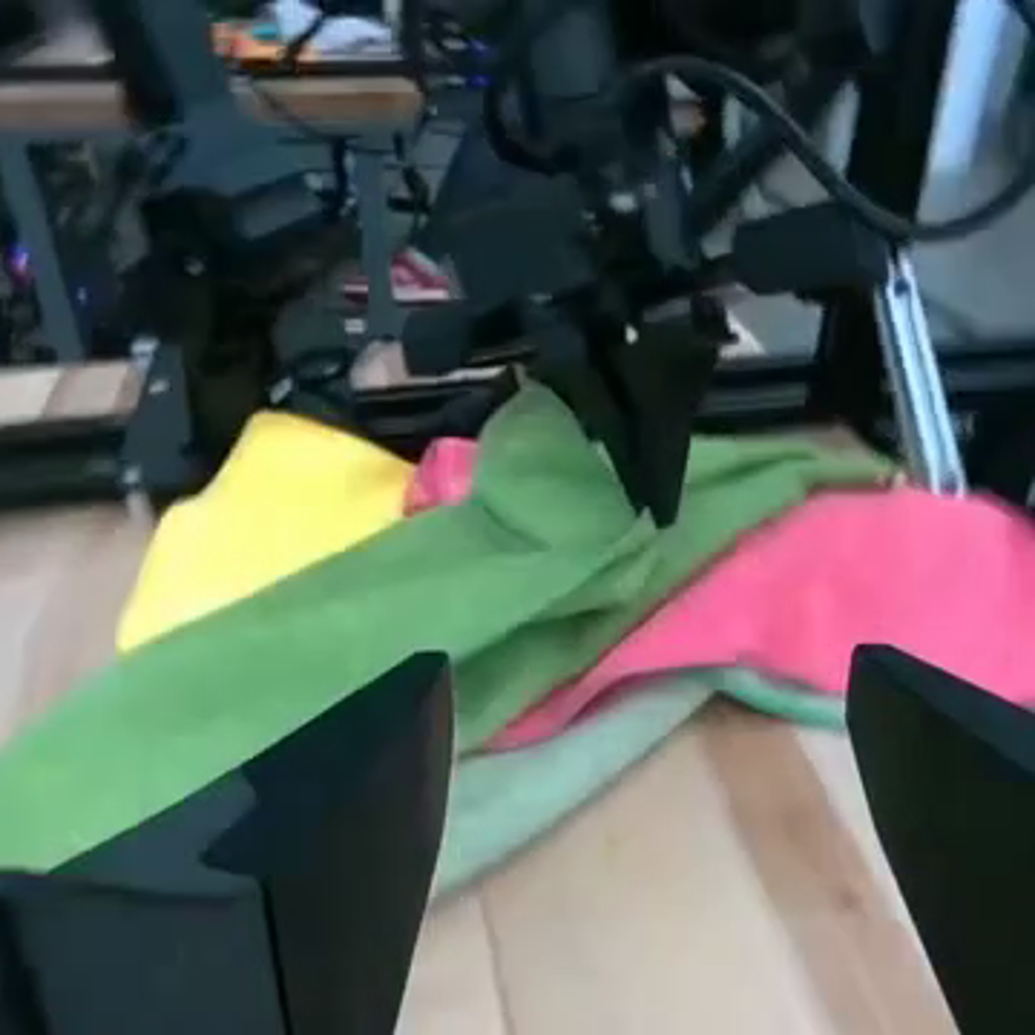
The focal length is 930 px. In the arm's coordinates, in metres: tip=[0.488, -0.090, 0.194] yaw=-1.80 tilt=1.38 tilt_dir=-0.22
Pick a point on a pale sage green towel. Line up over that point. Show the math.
Pale sage green towel: pixel (582, 777)
Going straight down, the gripper lands: below the picture
Gap right in the picture ≈ -0.006 m
Gap up in the picture ≈ 0.158 m
Picture right, in the arm's axes = (cos(yaw), sin(yaw)) = (cos(-1.80), sin(-1.80)) = (-0.227, -0.974)
Picture up, in the arm's axes = (-sin(yaw), cos(yaw)) = (0.974, -0.227)
Move = gap right × picture right + gap up × picture up = -0.006 × (-0.227, -0.974) + 0.158 × (0.974, -0.227) = (0.155, -0.030) m
New position = tip + move = (0.488, -0.090) + (0.155, -0.030) = (0.643, -0.120) m
Length of the move = √(0.155² + (-0.030)²) = 0.158 m
Lined up before the move (within 0.02 m)? 0.158 ≥ 0.02, so no
